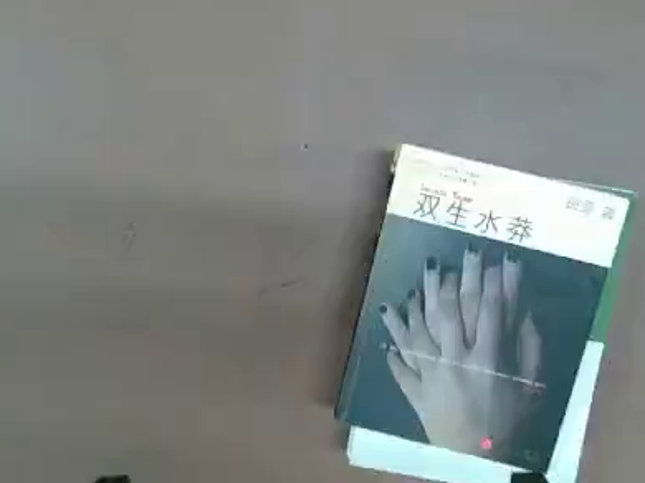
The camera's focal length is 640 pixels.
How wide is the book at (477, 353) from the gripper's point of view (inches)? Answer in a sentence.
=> I'd put it at 7.4 in.
